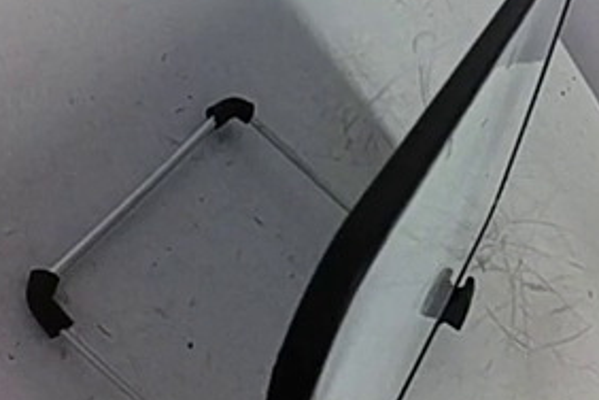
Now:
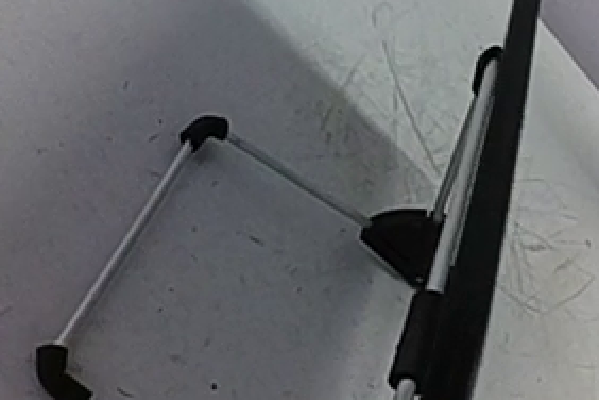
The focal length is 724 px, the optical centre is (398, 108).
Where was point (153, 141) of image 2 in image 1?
[179, 113]
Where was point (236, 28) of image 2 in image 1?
[279, 28]
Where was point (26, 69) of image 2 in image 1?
[73, 25]
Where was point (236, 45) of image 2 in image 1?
[276, 43]
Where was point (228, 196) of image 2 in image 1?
[240, 177]
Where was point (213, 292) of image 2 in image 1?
[208, 260]
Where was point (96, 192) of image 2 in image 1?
[116, 147]
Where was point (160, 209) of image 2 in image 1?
[173, 175]
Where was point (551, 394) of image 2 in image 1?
out of view
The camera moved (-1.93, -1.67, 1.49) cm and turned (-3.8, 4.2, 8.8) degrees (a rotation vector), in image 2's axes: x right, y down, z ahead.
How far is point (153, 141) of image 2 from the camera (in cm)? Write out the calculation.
Match in image 1: (179, 113)
Lens distortion: too large to triangulate
Depth by eye: about 31.8 cm
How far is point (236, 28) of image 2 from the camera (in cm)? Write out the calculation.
Match in image 1: (279, 28)
Lens distortion: small
Without the rotation = (279, 28) rotated by (3.8, -4.2, -8.8) degrees = (208, 1)
Shift in x = 208 - 236 = -28 px
Pixels from centre = 208 - 398 = -190 px
Depth = (focal length * move right - pixels from centre * move ahead) / shift = (724 * (-1.93) - (-190) * 1.49) / (-28) = (-1397.32 - (-283.1)) / (-28) = -1114.22 / (-28) = 39.8 cm
